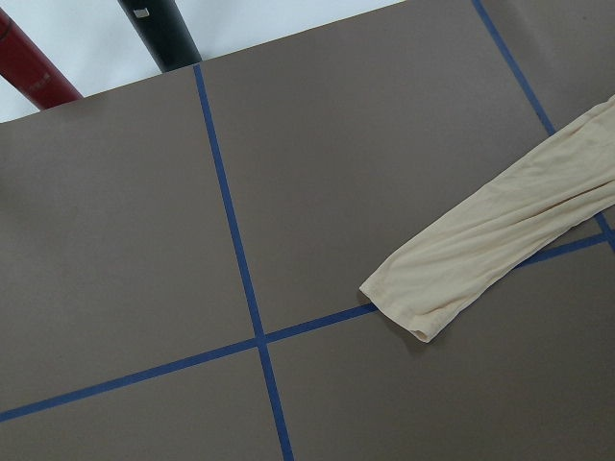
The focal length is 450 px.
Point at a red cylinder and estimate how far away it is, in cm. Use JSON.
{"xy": [34, 67], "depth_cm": 60.0}
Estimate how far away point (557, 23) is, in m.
0.561
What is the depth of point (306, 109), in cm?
56.4
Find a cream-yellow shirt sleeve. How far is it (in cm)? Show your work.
Pixel: (490, 241)
Edges: (483, 186), (532, 254)
Size in the image = sqrt((532 - 483)^2 + (254 - 186)^2) = 84 px
Physical size: about 9.0 cm
Distance from the camera = focal length * physical size / size in the image = 450 * 9.0 / 84 = 48.2 cm
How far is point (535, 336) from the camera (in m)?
0.451
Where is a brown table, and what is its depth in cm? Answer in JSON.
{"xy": [116, 241], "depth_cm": 53.7}
